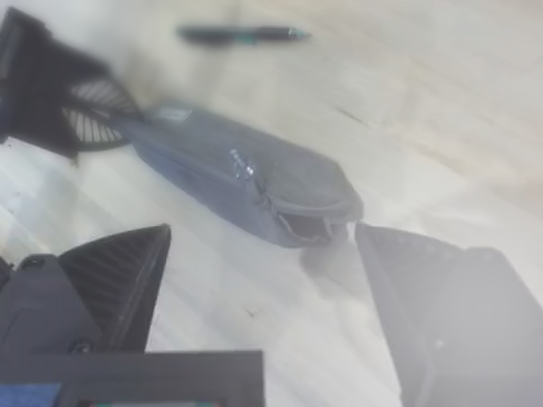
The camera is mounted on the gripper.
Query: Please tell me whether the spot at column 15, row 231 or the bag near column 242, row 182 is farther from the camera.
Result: spot at column 15, row 231
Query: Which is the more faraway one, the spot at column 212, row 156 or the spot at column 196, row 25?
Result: spot at column 196, row 25
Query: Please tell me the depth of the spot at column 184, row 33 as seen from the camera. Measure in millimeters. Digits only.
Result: 425
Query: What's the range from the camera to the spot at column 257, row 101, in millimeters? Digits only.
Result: 404
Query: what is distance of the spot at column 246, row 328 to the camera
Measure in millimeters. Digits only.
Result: 408
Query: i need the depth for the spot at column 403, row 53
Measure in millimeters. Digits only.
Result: 355
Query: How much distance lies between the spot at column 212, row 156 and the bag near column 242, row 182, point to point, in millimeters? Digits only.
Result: 38
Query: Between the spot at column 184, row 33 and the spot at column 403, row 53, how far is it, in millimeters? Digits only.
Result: 219
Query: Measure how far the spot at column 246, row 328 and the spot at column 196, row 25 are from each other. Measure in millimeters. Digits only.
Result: 316
